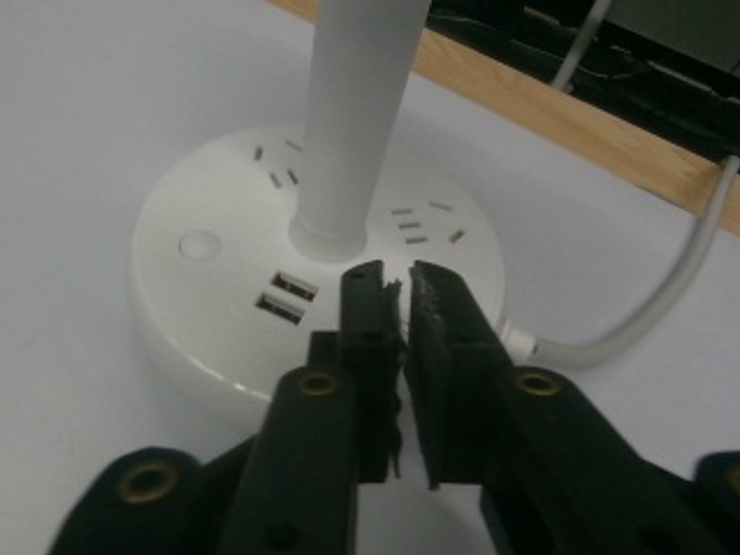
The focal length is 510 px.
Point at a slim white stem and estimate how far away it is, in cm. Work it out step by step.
Location: (356, 114)
Opposite edges: (304, 119), (391, 133)
Apparent span = √((391 - 304)² + (133 - 119)²) = 88 px
Physical span ≈ 2.1 cm
Depth = focal length × physical span / apparent span = 510 × 2.1 / 88 = 12.2 cm
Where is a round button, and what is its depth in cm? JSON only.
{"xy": [198, 244], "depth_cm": 14.6}
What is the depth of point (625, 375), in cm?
18.0
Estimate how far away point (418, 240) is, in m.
0.16
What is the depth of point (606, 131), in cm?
31.9
